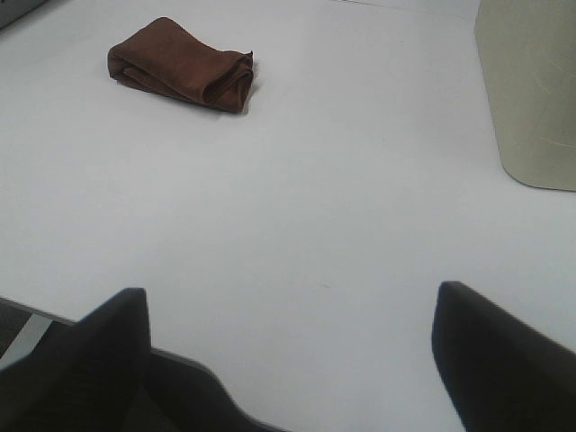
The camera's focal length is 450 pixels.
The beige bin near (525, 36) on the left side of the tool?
Nope.
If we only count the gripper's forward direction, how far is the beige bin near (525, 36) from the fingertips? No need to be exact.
Around 0.34 meters to go.
